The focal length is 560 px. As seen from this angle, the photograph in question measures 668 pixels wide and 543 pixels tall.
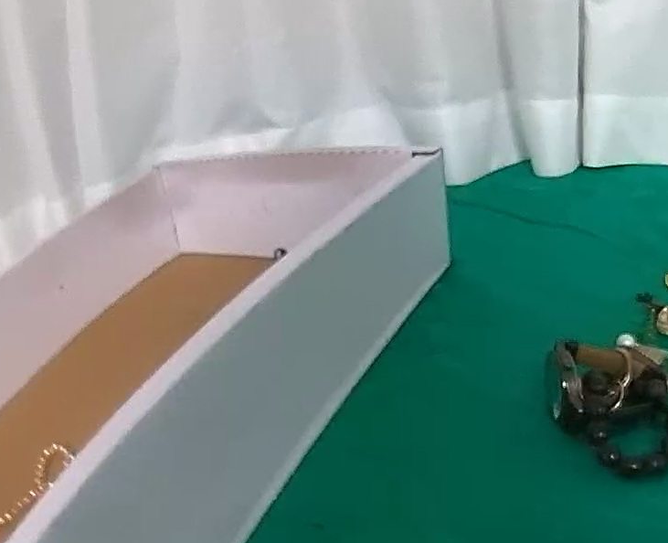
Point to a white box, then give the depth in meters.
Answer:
(272,388), 0.273 meters

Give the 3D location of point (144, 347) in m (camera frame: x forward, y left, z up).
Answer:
(0.440, 0.155, -0.053)

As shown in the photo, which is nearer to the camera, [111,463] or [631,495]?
[111,463]

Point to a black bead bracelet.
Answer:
(642, 447)

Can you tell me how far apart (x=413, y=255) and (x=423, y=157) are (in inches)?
2.91

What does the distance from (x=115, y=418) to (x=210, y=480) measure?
0.056 metres

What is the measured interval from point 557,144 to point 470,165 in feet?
0.331

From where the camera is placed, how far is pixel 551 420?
27.8cm

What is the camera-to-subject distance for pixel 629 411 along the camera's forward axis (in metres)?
0.255

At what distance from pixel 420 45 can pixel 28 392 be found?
0.499 metres

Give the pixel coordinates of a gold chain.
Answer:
(16, 511)

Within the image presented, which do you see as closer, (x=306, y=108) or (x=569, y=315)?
(x=569, y=315)

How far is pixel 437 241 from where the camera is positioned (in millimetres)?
429

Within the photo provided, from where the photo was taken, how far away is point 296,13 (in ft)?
2.044

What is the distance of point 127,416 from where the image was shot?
205 millimetres

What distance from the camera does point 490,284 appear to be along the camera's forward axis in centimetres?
41.7

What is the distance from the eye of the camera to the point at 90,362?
442 mm

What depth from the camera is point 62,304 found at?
0.477 m

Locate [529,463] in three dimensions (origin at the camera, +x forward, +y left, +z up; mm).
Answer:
(255, -95, -94)

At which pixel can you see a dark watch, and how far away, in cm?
(569, 383), 26.4 cm
